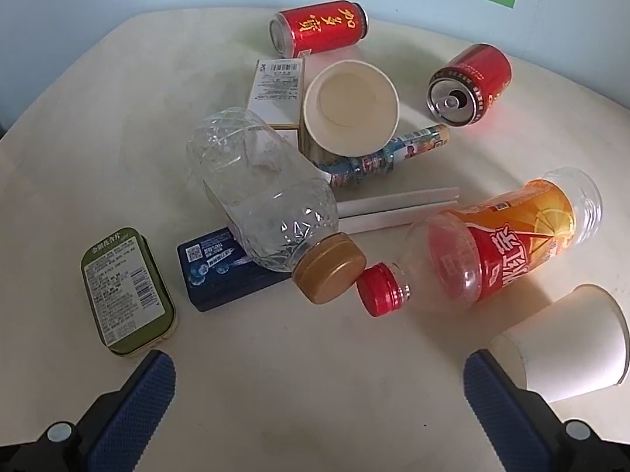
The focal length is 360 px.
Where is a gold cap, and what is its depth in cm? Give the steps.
Location: (329, 269)
Edge pixels: (304, 294), (355, 243)
Apparent size = √((355 − 304)² + (294 − 243)²) = 72 px
Actual size ≈ 3.8 cm
Distance from the camera = focal length × actual size ÷ apparent size = 360 × 3.8 ÷ 72 = 19.0 cm
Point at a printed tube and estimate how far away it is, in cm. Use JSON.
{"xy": [382, 155], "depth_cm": 27.3}
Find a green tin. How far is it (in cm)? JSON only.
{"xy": [126, 297], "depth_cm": 22.1}
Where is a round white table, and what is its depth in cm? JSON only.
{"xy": [318, 468], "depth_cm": 19.6}
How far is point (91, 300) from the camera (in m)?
0.221
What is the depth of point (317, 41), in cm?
35.6
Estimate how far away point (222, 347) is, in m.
0.233
